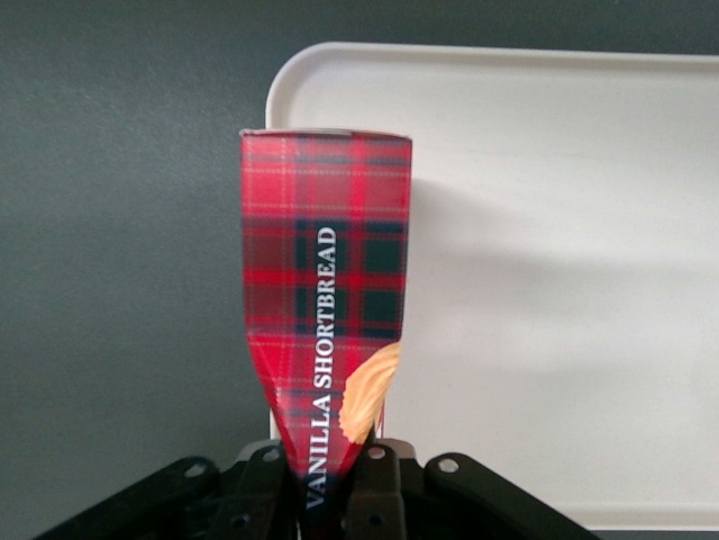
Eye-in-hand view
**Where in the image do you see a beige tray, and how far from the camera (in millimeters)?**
539,225, 241 mm

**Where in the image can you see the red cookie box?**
326,304

